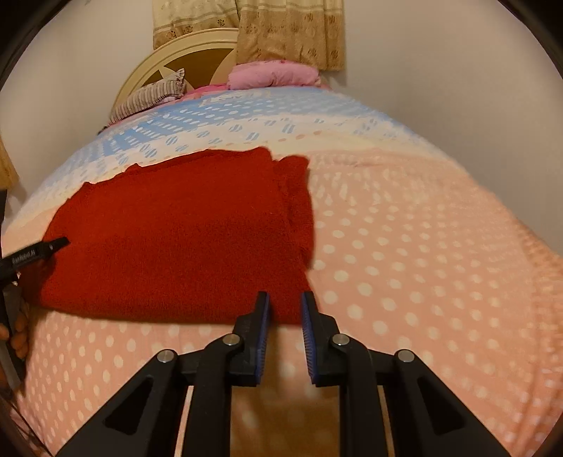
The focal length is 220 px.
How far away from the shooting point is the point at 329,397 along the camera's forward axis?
0.09m

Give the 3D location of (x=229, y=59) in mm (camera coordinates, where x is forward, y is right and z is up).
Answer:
(1160, -406, 1377)

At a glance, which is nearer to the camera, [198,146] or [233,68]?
[198,146]

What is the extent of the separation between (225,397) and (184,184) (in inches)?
9.34

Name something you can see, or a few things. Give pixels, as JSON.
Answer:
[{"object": "headboard", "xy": [197, 53]}]

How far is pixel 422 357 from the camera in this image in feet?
0.33

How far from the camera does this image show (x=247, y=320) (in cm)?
9.1

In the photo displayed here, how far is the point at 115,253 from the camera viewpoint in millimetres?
142

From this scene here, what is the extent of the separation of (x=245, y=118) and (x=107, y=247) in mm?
450

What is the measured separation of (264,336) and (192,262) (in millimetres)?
84

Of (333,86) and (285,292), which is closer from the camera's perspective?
(285,292)

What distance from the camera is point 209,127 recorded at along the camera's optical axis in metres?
0.41

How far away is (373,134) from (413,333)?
0.41m

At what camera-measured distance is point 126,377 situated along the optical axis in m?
0.09

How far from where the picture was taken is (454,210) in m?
0.21

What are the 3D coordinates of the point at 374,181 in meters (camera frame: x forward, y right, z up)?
(0.246, 0.114, 0.075)

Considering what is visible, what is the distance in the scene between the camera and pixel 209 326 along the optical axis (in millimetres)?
121
